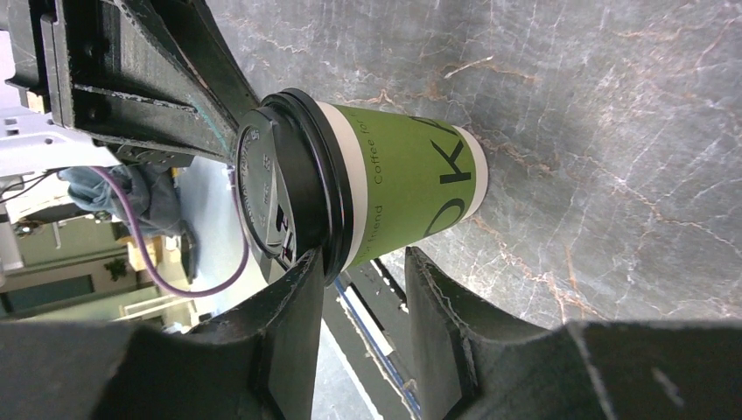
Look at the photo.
Please work out how wide the cup is.
(A) 1.1 in
(B) 0.7 in
(C) 1.7 in
(D) 2.6 in
=> D
What would a ruler say the cup is, lengthwise?
(A) 2.4 in
(B) 5.1 in
=> B
Report the depth value at the cup.
(A) 3.5 in
(B) 1.3 in
(C) 5.8 in
(D) 2.1 in
=> C
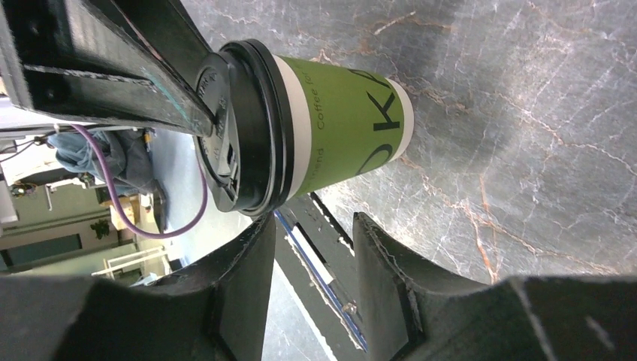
Report the depth value at the cup.
(A) 5.8 in
(B) 4.0 in
=> A
